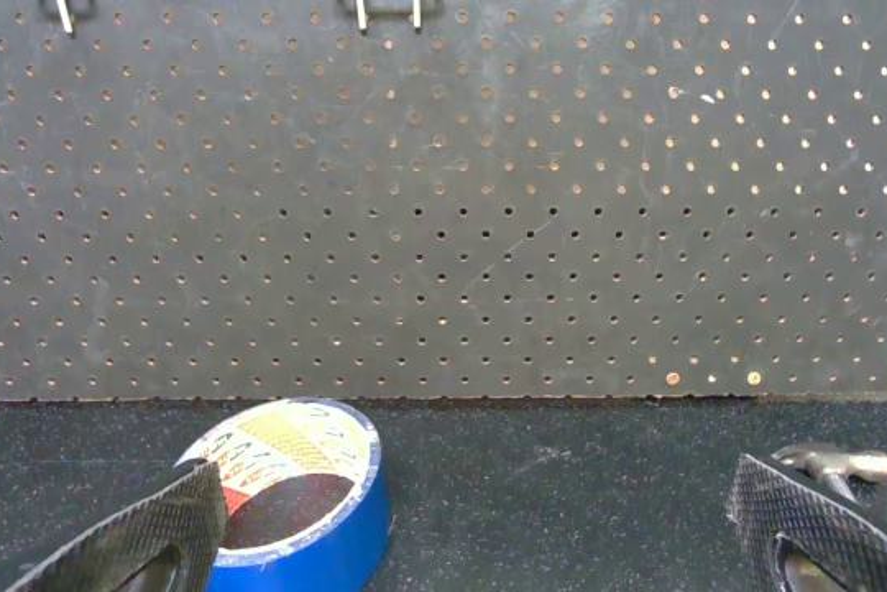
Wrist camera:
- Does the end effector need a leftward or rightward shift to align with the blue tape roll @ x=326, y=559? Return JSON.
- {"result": "left"}
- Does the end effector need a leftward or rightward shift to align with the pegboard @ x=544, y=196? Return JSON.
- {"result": "right"}
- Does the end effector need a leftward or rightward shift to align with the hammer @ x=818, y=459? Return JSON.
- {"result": "right"}
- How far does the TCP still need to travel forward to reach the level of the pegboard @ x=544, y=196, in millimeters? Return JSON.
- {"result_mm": 221}
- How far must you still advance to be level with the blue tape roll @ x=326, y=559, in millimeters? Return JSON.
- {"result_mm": 63}
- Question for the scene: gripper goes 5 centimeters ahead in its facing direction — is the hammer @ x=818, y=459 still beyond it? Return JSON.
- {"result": true}
